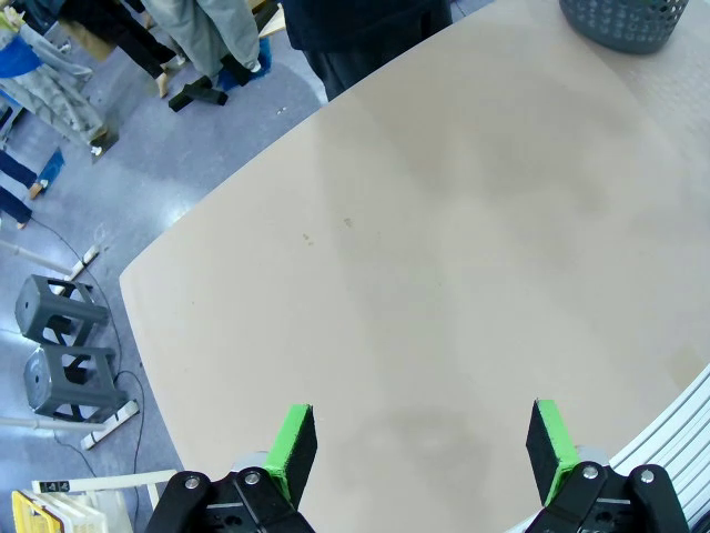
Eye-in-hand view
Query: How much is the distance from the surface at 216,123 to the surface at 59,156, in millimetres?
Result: 1632 millimetres
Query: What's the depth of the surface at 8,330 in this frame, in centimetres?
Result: 207.7 centimetres
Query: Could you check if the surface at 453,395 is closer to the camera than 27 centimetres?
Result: no
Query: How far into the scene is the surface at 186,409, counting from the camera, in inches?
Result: 19.2 inches
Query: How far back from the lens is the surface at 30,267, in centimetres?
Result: 217.1 centimetres
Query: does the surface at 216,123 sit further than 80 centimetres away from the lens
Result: yes
